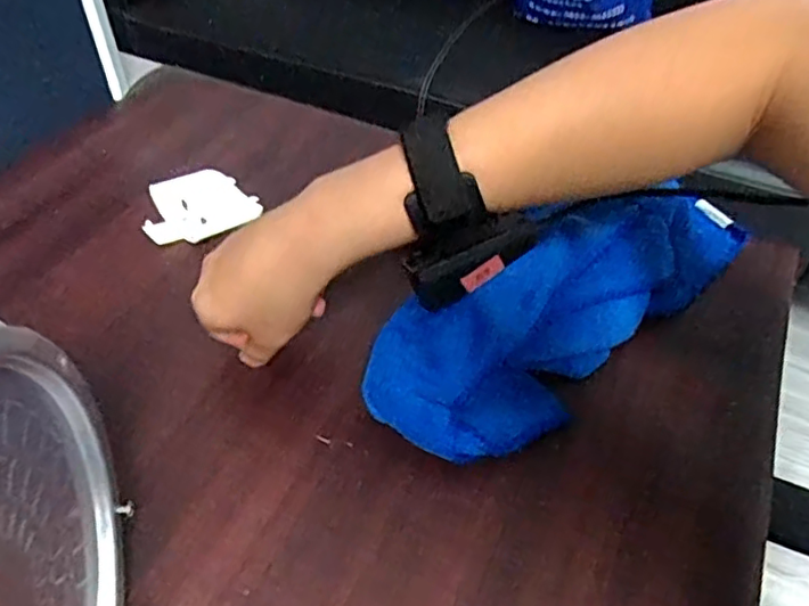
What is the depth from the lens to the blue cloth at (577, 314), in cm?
42.8
